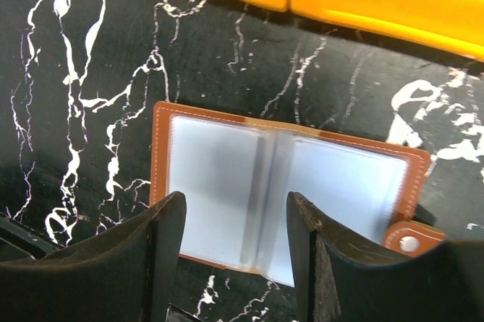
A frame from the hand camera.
How much approach distance remains between the fingertips and the wallet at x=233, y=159?
approx. 3.7 cm
